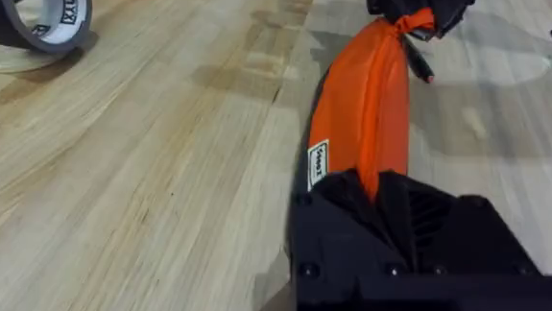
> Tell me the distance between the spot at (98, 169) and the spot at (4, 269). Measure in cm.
8.5 cm
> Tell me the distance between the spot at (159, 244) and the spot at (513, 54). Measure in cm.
52.5 cm
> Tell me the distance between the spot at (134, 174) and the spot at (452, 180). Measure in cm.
27.3 cm
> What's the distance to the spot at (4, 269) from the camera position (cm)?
21.7 cm
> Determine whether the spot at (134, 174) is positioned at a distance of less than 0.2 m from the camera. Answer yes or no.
no
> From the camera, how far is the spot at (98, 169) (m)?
0.272 m
